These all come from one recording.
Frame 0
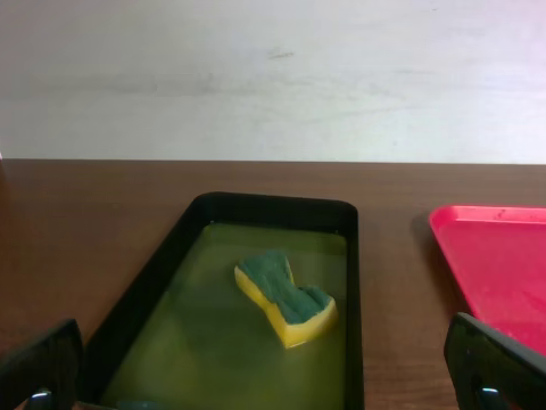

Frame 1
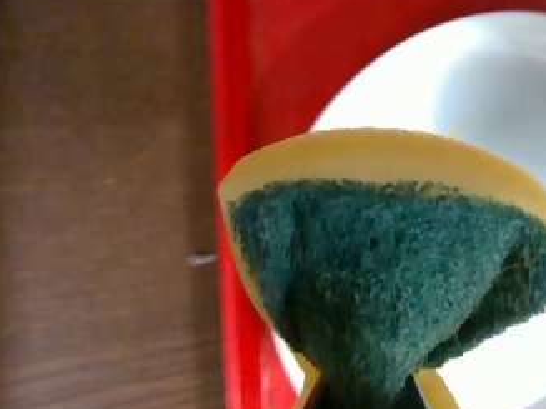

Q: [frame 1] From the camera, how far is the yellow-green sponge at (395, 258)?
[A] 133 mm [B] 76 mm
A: B
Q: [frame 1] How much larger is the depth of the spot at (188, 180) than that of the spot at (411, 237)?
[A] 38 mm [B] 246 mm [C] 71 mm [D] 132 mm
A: D
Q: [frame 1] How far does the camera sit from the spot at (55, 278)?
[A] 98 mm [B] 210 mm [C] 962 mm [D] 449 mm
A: B
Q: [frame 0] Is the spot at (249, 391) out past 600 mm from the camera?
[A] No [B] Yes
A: A
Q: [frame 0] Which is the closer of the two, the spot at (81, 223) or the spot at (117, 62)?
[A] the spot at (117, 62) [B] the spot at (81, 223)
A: B
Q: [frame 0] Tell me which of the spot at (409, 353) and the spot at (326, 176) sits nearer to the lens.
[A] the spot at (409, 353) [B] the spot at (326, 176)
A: A
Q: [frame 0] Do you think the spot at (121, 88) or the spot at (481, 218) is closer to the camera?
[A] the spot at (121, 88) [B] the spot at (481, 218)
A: B
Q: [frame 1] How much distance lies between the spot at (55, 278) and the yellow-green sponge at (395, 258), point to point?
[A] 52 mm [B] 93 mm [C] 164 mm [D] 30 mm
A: C
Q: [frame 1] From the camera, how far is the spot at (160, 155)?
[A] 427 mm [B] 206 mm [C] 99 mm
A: B
